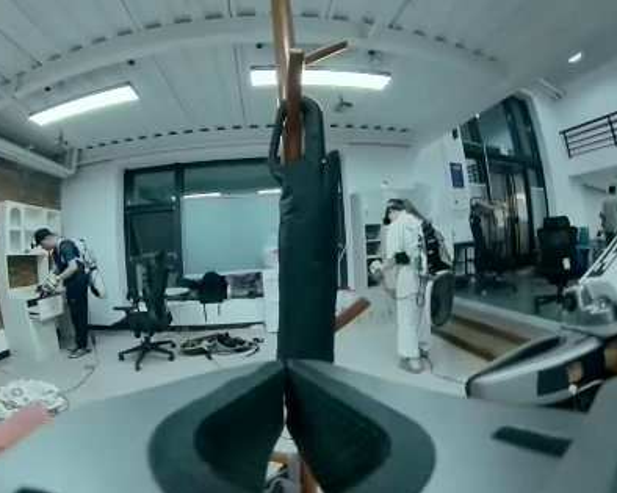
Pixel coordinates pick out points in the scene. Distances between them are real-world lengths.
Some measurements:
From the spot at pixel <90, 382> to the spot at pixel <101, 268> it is 1.77 m.
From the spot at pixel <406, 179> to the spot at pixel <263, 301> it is 2.82 m.
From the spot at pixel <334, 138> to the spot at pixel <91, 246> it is 3.74 m.
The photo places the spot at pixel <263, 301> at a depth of 3.03 m.
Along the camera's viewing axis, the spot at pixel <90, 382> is 1.32 m out.
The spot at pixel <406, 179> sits 3.54 m from the camera.
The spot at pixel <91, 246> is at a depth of 2.45 m.
